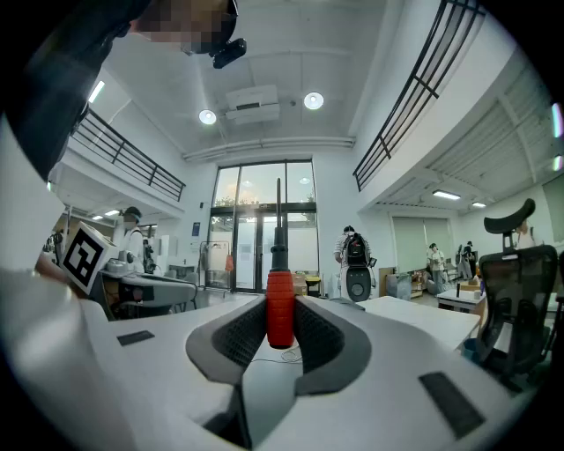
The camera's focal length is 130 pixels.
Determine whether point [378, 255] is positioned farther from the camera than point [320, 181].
no
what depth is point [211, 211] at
approx. 421cm
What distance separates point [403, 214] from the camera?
approx. 324cm
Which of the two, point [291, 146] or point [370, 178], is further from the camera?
point [291, 146]
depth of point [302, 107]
approx. 322cm
